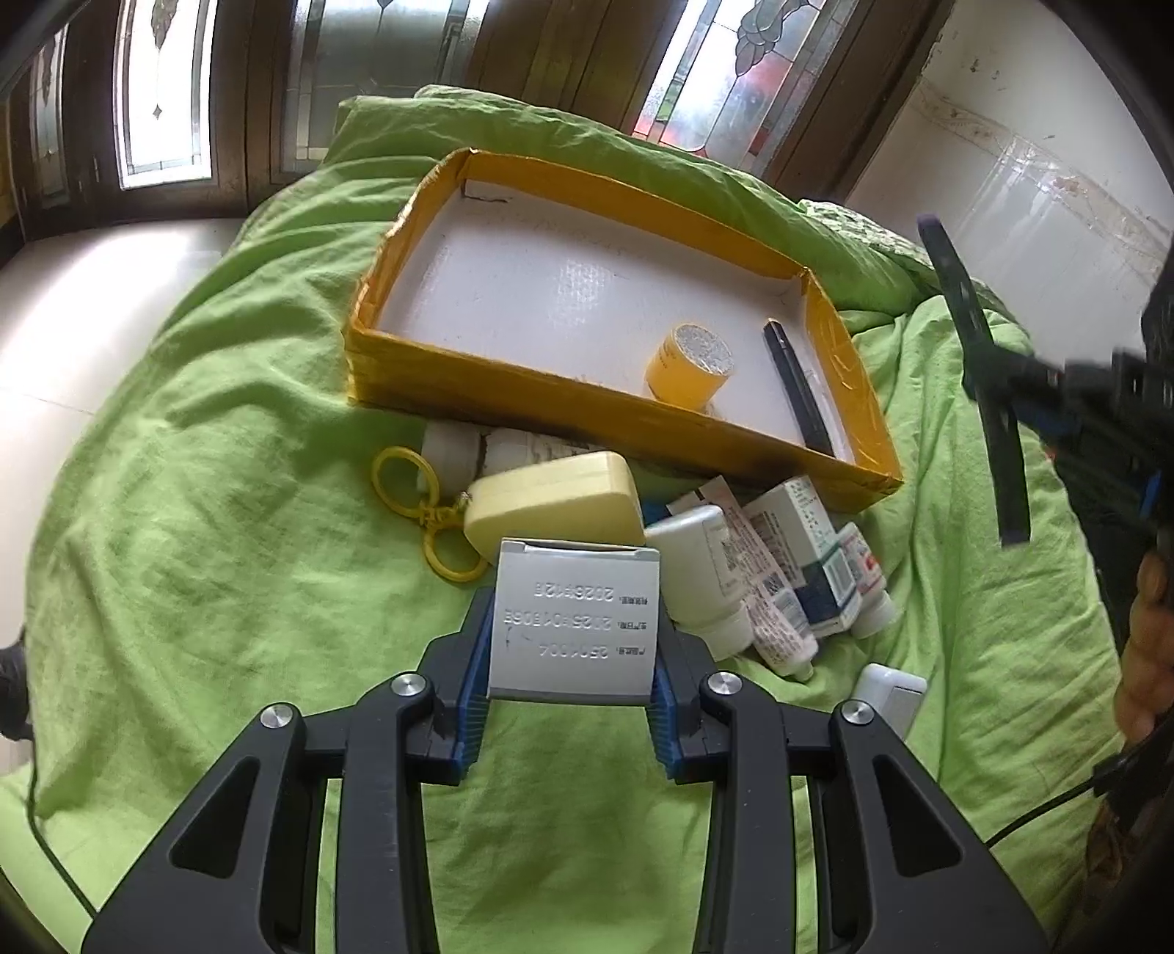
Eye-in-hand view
### To stack the white charger at pixel [888, 694] on top of the yellow tape roll at pixel [690, 365], which way across the picture must the white charger at pixel [888, 694] be moved, left or right?
left

### If this were one lens of a stereo pair, which would show the smaller disparity between left and right images: the dark pen at pixel [797, 390] or the white charger at pixel [888, 694]?
the dark pen

